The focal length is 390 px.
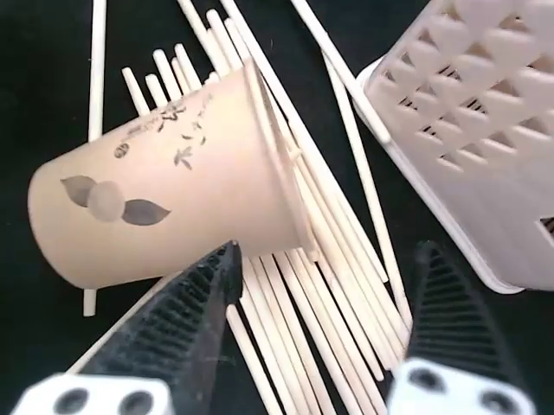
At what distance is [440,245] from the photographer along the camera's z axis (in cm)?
19.4

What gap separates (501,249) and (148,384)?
0.526 ft

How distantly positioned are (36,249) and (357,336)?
0.146 metres

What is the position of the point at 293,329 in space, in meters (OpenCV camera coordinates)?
(0.004, 0.056, 0.178)

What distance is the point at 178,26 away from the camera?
0.607ft

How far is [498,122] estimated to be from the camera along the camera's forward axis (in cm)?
13.9

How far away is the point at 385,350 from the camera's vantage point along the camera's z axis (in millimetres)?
182

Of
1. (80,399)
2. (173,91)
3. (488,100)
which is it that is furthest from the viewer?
(173,91)

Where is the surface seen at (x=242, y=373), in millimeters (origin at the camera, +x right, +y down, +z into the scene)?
(-19, 73, 172)

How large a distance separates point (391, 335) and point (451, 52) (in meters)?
0.123

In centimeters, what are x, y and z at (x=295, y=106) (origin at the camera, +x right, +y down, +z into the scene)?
(0.5, -4.9, 18.9)

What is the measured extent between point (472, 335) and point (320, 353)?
0.104 metres

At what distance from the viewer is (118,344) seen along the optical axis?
8.7cm

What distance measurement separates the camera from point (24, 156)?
0.170m

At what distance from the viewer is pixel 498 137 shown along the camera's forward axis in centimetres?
14.2

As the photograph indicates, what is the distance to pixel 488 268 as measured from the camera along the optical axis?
7.60 inches

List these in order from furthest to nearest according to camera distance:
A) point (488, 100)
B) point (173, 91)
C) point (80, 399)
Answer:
point (173, 91), point (488, 100), point (80, 399)

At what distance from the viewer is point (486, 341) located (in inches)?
3.29

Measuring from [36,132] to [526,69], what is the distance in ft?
0.624

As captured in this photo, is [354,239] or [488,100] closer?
[488,100]

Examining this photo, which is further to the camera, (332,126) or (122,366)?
(332,126)

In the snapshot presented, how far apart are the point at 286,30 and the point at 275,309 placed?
13.4 centimetres

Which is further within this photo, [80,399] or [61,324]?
[61,324]
